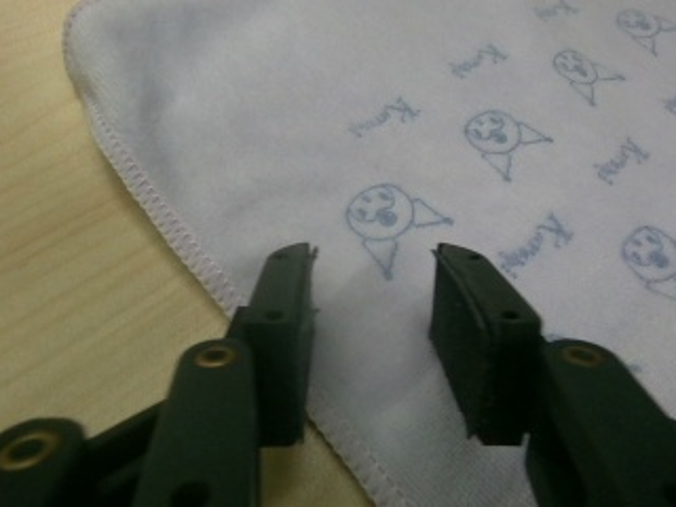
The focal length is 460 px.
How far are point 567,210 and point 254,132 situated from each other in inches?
3.87

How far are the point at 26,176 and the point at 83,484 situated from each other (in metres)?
0.104

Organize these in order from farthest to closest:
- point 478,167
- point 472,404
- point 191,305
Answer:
1. point 478,167
2. point 191,305
3. point 472,404

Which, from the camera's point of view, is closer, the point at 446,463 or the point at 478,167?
the point at 446,463

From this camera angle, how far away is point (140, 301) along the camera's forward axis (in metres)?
0.113

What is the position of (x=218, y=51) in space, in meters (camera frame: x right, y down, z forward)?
(-0.039, -0.067, 0.150)

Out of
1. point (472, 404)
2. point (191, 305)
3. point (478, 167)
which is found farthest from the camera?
point (478, 167)

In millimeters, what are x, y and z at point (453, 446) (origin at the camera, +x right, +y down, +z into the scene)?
(23, 39, 92)

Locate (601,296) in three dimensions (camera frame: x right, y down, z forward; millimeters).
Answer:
(71, 12, 125)

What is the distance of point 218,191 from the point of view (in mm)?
118

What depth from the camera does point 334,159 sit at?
13.4cm

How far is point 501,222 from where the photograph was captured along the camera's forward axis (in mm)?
134

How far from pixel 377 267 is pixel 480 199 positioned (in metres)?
0.045

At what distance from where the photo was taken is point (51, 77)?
14.3 cm

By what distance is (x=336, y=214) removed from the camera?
12.2 cm

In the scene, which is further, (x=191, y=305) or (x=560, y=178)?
(x=560, y=178)

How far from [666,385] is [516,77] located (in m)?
0.119

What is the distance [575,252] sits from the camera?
132 millimetres

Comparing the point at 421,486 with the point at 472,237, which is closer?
the point at 421,486

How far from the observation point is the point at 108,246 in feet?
0.389

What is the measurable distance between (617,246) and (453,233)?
53mm

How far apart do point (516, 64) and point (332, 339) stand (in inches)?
5.52

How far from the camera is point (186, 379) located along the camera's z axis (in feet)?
0.204
